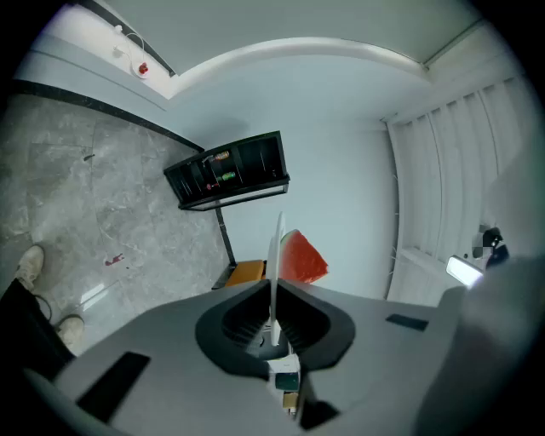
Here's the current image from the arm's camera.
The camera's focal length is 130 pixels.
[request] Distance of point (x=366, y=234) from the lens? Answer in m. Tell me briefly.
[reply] Maybe 1.60 metres.
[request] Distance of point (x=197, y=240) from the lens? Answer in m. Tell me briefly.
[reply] Maybe 1.33 metres.
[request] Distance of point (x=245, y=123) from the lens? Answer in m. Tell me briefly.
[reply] Maybe 1.17 metres.
